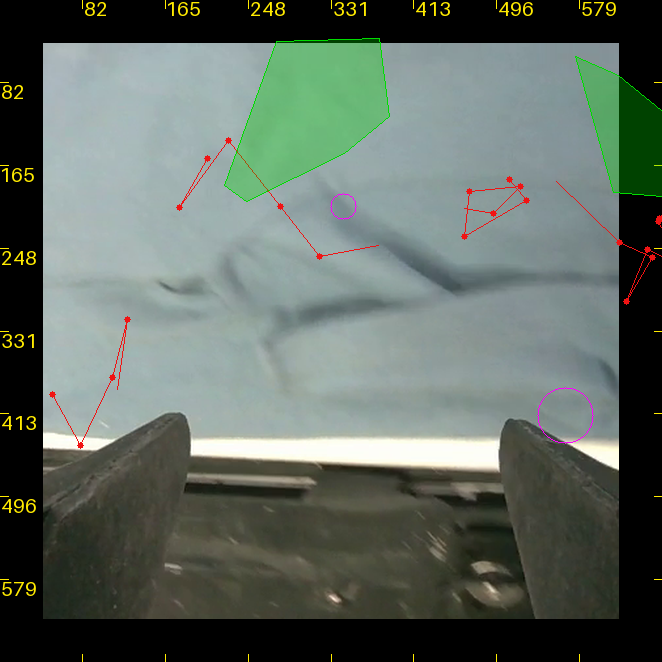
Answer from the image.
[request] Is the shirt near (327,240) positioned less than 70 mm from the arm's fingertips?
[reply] no
